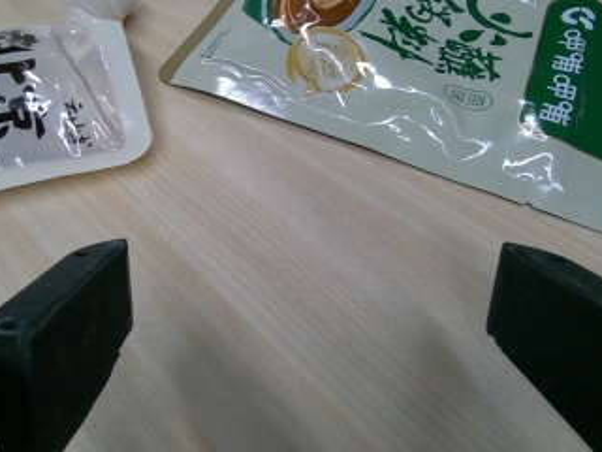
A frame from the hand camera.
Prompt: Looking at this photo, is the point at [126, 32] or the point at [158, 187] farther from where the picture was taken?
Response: The point at [126, 32]

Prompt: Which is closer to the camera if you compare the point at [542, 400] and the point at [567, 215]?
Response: The point at [542, 400]

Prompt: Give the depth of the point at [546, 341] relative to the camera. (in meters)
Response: ~0.077 m

